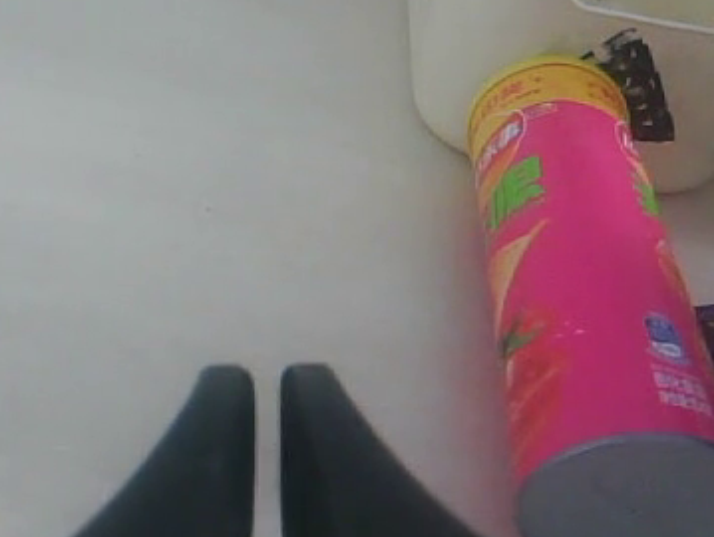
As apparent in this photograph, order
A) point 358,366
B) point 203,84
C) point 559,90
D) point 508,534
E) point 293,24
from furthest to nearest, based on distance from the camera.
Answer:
point 293,24 > point 203,84 > point 559,90 > point 358,366 > point 508,534

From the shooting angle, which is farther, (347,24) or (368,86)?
(347,24)

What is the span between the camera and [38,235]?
377 millimetres

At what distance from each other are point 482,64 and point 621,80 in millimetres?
60

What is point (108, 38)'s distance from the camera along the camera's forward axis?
1.649 ft

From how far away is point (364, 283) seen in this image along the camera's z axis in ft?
1.304

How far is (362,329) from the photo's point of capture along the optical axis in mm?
378

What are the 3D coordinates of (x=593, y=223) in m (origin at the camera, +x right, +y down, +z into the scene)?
(0.081, -0.016, 0.347)

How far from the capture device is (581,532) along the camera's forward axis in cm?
30.6

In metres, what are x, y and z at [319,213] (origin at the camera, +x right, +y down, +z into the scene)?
(-0.016, -0.024, 0.426)

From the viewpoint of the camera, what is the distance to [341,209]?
1.417 feet

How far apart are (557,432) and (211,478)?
220 millimetres

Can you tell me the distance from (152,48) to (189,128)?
0.075 meters

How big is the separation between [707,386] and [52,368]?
206 mm

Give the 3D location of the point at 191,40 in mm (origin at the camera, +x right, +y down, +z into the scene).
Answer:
(-89, -123, 519)

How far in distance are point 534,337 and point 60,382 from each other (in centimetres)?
15.7

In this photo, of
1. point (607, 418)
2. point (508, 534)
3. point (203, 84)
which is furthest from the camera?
point (203, 84)

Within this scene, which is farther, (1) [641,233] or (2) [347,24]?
(2) [347,24]

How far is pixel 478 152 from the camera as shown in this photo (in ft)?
1.401

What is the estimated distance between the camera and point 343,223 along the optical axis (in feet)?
1.394

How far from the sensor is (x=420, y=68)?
0.491 m

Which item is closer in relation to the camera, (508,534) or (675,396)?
(675,396)

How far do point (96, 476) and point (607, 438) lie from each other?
0.152 metres
